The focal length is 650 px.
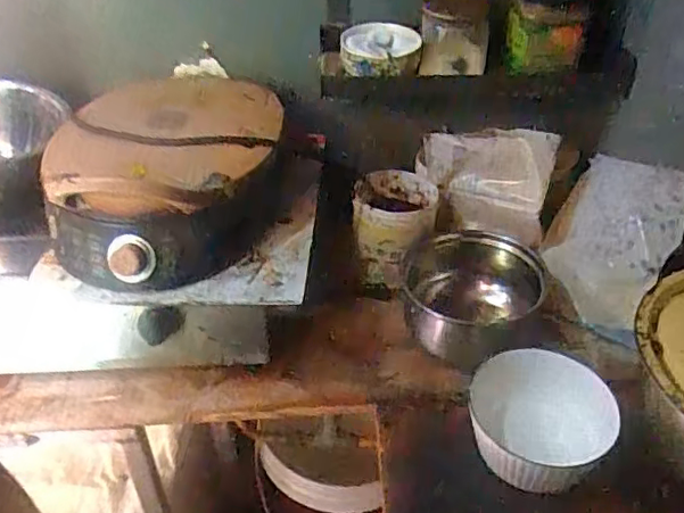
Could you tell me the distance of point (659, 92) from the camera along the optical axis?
79.1cm

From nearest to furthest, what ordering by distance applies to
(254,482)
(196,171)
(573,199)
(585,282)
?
(196,171) → (585,282) → (573,199) → (254,482)

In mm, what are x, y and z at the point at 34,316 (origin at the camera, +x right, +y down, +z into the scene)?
(-349, 68, 749)

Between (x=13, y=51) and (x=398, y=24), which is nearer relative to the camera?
(x=398, y=24)

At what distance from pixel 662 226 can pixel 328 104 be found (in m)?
0.469

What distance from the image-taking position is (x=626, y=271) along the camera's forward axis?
0.799 meters

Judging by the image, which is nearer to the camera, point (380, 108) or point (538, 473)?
point (538, 473)

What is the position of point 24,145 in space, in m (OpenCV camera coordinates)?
(-0.430, -0.152, 0.888)

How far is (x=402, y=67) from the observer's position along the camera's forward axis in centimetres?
80.3

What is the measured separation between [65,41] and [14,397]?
1.615ft

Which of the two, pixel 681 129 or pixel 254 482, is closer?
pixel 681 129

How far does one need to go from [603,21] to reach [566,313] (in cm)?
35.3

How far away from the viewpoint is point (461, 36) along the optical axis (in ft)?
2.640

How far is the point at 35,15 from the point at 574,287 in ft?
2.683

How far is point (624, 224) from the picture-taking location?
82.8 cm

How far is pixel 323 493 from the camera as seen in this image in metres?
1.029

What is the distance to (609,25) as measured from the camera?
750 millimetres

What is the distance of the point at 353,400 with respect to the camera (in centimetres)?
74.3

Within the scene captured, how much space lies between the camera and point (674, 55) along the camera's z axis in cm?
76.6

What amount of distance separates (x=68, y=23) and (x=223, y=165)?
40.3 cm

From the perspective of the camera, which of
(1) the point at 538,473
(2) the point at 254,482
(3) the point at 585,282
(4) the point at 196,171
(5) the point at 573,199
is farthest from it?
(2) the point at 254,482

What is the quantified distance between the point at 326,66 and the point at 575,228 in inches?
15.98

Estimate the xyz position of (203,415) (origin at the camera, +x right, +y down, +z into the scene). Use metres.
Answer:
(-0.159, 0.183, 0.751)
